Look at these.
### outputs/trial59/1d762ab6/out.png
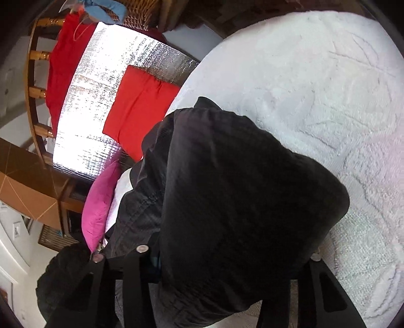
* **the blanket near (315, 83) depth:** 9 cm
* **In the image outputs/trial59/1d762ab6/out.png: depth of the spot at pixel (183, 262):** 7 cm
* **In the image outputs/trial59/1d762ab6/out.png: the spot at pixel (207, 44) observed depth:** 62 cm
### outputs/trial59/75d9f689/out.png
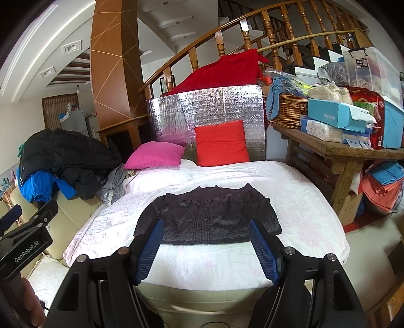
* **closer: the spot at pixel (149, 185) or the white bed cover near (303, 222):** the white bed cover near (303, 222)
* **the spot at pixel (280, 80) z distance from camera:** 71 cm
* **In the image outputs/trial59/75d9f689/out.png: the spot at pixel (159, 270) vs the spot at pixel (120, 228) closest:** the spot at pixel (159, 270)
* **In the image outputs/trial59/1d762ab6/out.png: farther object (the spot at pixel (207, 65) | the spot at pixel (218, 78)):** the spot at pixel (207, 65)
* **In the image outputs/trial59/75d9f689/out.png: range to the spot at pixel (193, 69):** 113 cm
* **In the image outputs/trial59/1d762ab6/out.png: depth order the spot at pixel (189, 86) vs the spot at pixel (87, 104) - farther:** the spot at pixel (87, 104)
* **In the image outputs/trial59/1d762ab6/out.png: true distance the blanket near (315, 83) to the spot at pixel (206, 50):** 85 cm
